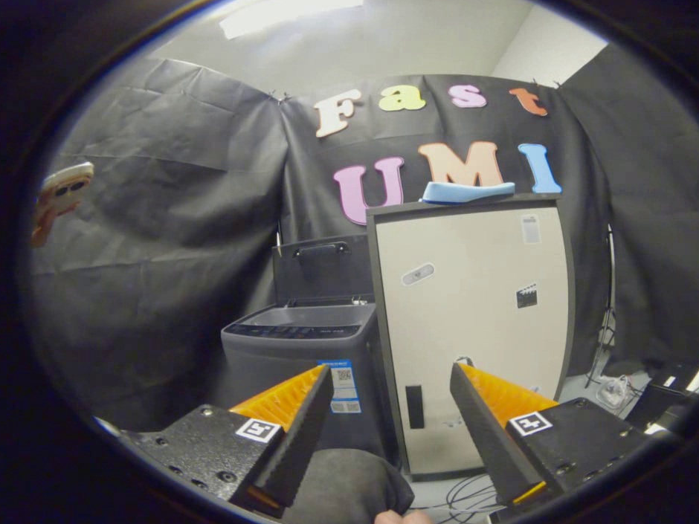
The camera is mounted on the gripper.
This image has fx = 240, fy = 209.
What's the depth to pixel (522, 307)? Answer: Pixel (522, 307) sits about 13.0 in away.
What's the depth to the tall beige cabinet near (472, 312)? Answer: The tall beige cabinet near (472, 312) sits about 13.9 in away.
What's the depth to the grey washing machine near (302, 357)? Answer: The grey washing machine near (302, 357) sits about 16.9 in away.
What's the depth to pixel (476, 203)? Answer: Pixel (476, 203) sits about 13.4 in away.
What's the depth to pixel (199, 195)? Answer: Pixel (199, 195) sits about 26.2 in away.
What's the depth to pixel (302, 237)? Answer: Pixel (302, 237) sits about 39.7 in away.
